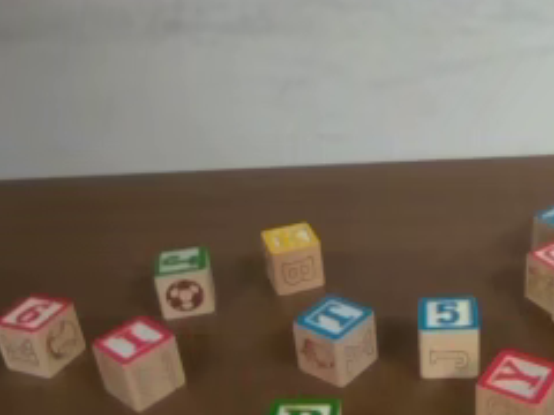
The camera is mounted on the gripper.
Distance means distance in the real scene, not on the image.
Please determine how far apart the spot at x=197, y=190 and the spot at x=303, y=47 are.

14.1 centimeters.

What's the z-distance of the spot at x=225, y=335 from the camera?

43.4 centimeters.

Distance of the spot at x=195, y=192 relative to the spot at x=225, y=335?

20.4 centimeters.

Please report the distance between the lens and the spot at x=303, y=47.

59.7 centimeters.

